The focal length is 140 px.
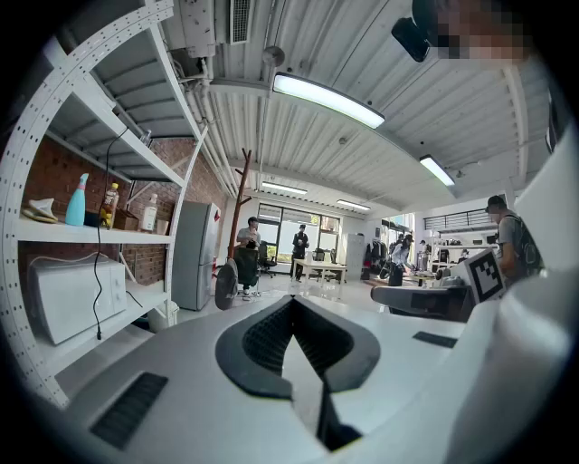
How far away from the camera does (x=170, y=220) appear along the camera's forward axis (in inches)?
61.70

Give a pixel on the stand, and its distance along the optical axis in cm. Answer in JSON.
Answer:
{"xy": [241, 203], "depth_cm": 83.3}

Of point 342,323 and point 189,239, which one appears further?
point 189,239

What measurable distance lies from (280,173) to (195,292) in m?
2.892

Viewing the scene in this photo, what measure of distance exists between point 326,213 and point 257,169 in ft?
9.351

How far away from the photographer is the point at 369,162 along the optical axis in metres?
2.373

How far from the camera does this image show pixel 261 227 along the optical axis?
15.345 feet

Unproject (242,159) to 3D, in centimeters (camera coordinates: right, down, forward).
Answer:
(-111.2, -166.5, 295.6)

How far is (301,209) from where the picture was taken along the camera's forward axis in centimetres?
471.1

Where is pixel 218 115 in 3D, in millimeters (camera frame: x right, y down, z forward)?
(-1121, -1803, 1635)

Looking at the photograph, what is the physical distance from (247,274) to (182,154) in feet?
6.684

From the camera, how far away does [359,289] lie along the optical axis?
3.482 m

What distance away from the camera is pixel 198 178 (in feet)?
7.246

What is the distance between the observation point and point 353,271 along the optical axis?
4718mm

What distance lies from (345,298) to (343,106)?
3355 mm

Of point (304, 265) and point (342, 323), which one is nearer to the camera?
point (342, 323)

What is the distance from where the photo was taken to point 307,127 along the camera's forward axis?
1.839m
